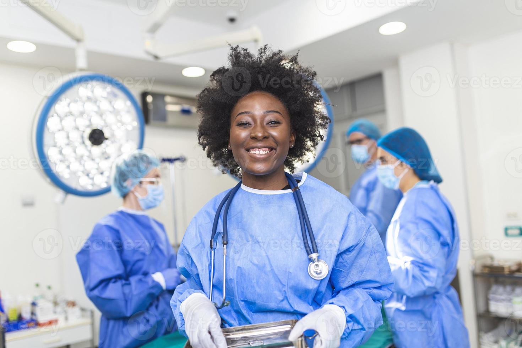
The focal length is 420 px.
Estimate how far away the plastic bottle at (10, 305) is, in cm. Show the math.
Opposite edges: (8, 294), (13, 320)
Physical size ≈ 18.6 cm
Apparent size = √((13 − 8)² + (320 − 294)²) = 26 px
Distance from the camera = focal length × physical size / apparent size = 420 × 18.6 / 26 = 300.5 cm
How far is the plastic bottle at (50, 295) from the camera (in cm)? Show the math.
Opposite edges: (46, 286), (55, 303)
Physical size ≈ 15.4 cm
Apparent size = √((55 − 46)² + (303 − 286)²) = 19 px
Distance from the camera = focal length × physical size / apparent size = 420 × 15.4 / 19 = 340.4 cm
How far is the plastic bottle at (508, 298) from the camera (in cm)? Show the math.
Opposite edges: (509, 285), (507, 316)
Physical size ≈ 22.9 cm
Apparent size = √((509 − 507)² + (316 − 285)²) = 31 px
Distance from the camera = focal length × physical size / apparent size = 420 × 22.9 / 31 = 310.3 cm
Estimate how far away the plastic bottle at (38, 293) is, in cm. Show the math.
Opposite edges: (37, 282), (38, 300)
Physical size ≈ 14.0 cm
Apparent size = √((38 − 37)² + (300 − 282)²) = 18 px
Distance from the camera = focal length × physical size / apparent size = 420 × 14.0 / 18 = 326.7 cm
